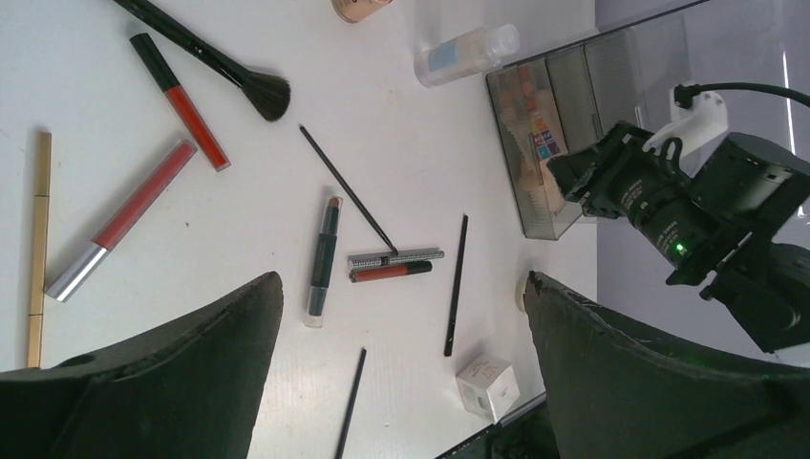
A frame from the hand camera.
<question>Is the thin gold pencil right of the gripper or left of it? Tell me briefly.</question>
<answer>Confirmed: left.</answer>
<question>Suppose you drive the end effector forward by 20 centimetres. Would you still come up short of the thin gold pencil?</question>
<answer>No</answer>
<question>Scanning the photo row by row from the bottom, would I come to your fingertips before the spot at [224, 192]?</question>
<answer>Yes.</answer>
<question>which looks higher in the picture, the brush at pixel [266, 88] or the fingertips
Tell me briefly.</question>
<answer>The brush at pixel [266, 88] is higher in the picture.</answer>
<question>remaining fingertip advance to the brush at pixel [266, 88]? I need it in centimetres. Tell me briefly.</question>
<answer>22.0 centimetres more.</answer>
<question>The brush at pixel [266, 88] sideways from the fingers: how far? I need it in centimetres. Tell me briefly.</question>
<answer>Should be 11.3 centimetres to the left.</answer>
